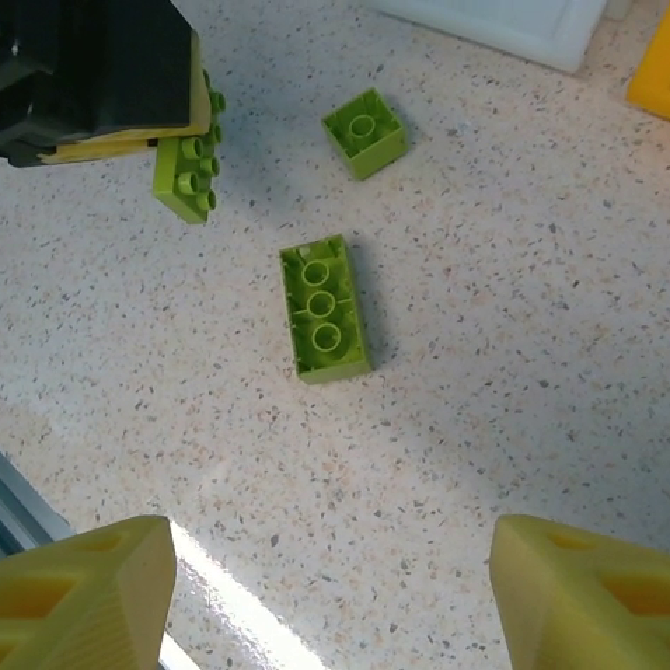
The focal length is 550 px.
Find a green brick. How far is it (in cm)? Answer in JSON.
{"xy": [318, 278], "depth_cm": 26.6}
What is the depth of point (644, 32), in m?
0.27
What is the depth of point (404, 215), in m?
0.28
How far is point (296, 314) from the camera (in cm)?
25.4
